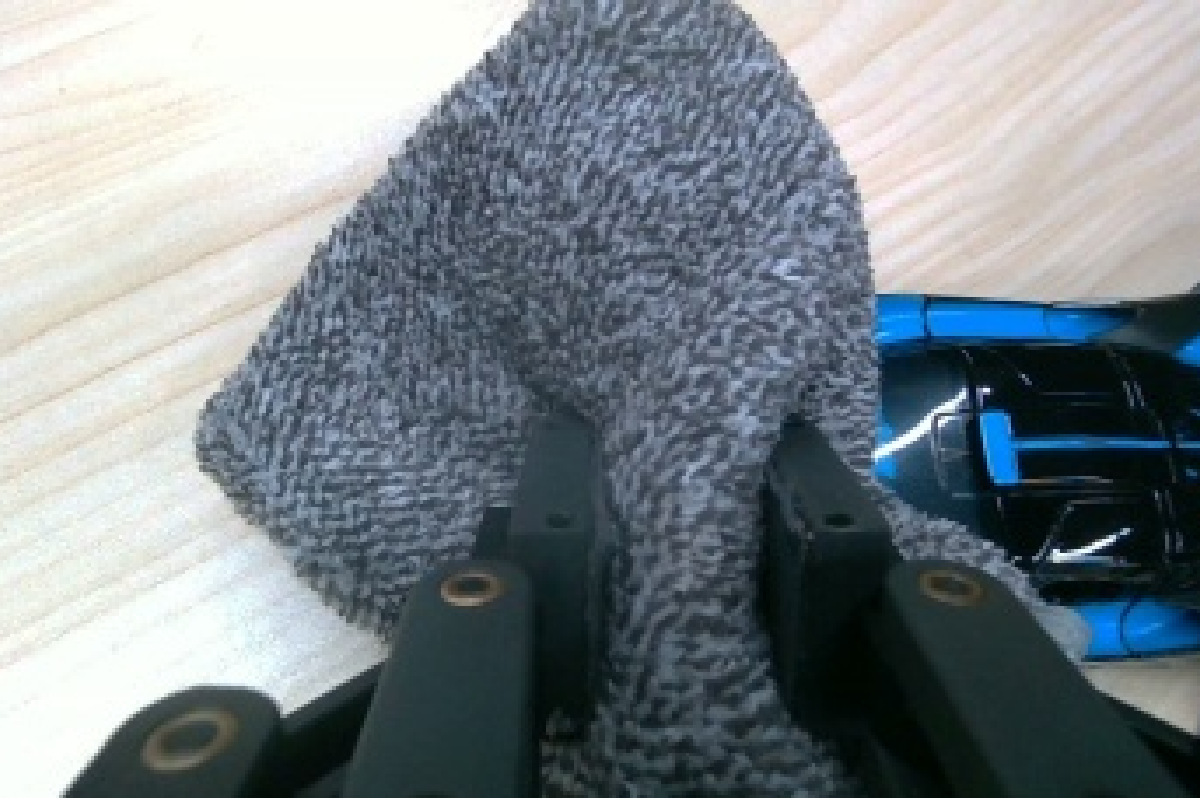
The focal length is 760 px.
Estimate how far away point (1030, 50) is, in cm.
19.8
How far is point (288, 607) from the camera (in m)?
0.127
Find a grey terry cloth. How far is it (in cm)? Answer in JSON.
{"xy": [596, 253], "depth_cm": 9.2}
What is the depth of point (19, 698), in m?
0.118
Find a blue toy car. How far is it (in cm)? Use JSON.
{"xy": [1107, 428], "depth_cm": 12.0}
